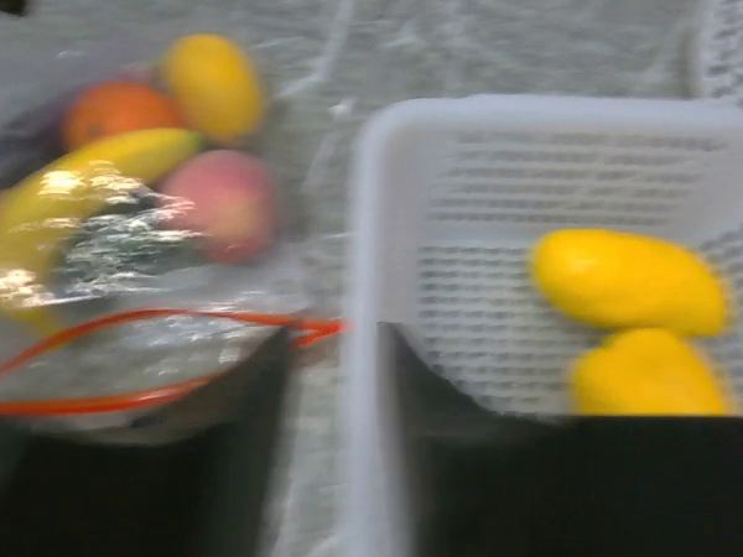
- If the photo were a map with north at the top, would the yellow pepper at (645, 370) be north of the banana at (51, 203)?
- No.
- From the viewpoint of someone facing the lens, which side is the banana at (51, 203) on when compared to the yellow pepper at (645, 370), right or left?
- Right.
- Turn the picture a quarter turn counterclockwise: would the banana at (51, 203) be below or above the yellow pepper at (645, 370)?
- Below.
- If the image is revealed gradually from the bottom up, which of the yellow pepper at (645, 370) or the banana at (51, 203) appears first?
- The yellow pepper.
